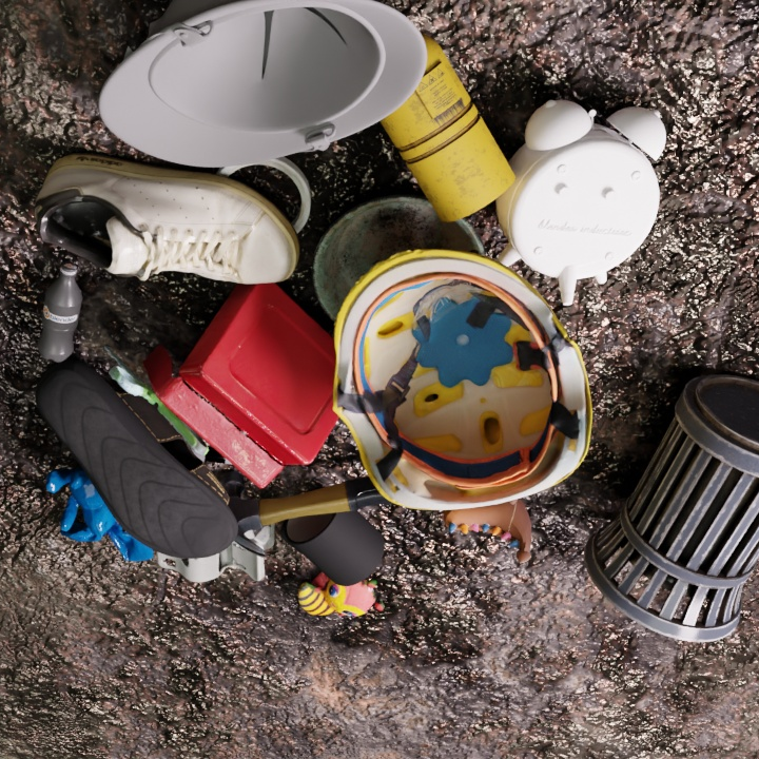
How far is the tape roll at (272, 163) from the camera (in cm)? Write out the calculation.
Edges: (220, 168), (302, 229)
Real span across the view ≈ 9.3 cm
Apparent span = √((302 − 220)² + (229 − 168)²) = 102 px
Focal length ≈ 970 px
Depth = focal length × real span / apparent span = 970 × 9.3 / 102 = 88.4 cm
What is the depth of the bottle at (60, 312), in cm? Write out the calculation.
Edges: (69, 263), (55, 362)
Real span across the view ≈ 10.0 cm
Apparent span = √((69 − 55)² + (362 − 263)²) = 100 px
Depth = focal length × real span / apparent span = 970 × 10.0 / 100 = 97.0 cm
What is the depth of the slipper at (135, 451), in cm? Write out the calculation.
Edges: (53, 364), (208, 556)
Real span across the view ≈ 26.3 cm
Apparent span = √((208 − 53)² + (556 − 364)²) = 247 px
Depth = focal length × real span / apparent span = 970 × 26.3 / 247 = 103.3 cm
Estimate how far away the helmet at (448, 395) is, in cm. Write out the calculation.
Edges: (452, 250), (452, 510)
Real span across the view ≈ 23.0 cm
Apparent span = 510 − 250 = 260 px
Depth = focal length × real span / apparent span = 970 × 23.0 / 260 = 85.8 cm
